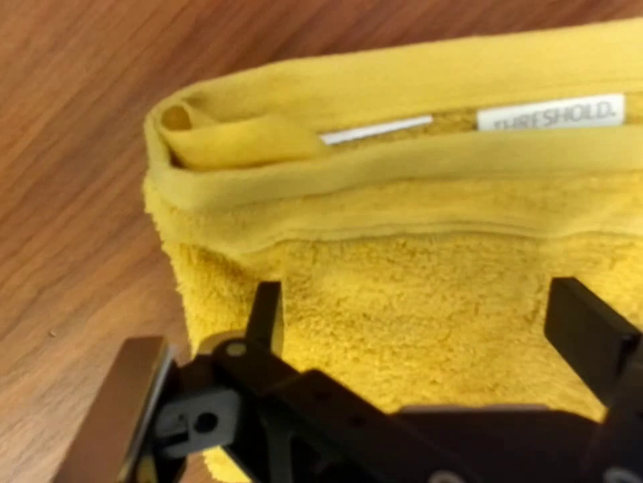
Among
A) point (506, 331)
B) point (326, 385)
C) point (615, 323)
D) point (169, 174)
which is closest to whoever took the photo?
point (326, 385)

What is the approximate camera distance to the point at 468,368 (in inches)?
6.97

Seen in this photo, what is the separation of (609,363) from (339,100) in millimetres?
104

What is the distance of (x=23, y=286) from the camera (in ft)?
0.604

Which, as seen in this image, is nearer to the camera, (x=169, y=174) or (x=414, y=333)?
(x=169, y=174)

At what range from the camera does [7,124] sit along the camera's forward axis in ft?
0.519

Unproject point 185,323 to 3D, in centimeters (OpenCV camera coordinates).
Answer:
(-5.2, 3.1, 18.8)

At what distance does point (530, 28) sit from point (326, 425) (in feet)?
0.409

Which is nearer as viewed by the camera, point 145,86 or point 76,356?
point 145,86

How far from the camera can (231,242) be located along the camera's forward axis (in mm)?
163

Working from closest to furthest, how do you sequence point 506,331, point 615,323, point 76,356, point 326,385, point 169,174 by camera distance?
point 326,385
point 615,323
point 169,174
point 506,331
point 76,356

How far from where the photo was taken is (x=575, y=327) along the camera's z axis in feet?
0.469

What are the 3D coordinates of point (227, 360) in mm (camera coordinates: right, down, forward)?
(-21, 27, 111)

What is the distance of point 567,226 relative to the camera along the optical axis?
157 mm

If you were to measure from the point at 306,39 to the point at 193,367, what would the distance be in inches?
3.80

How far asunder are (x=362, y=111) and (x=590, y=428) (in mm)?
102

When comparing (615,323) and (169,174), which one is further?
(169,174)

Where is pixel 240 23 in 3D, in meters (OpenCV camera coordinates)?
(-0.023, -0.063, 0.143)

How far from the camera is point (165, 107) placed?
0.147 m

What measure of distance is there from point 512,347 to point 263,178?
0.106m

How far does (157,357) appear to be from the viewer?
0.359 feet

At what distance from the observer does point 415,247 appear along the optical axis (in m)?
0.163

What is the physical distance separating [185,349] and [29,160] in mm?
87
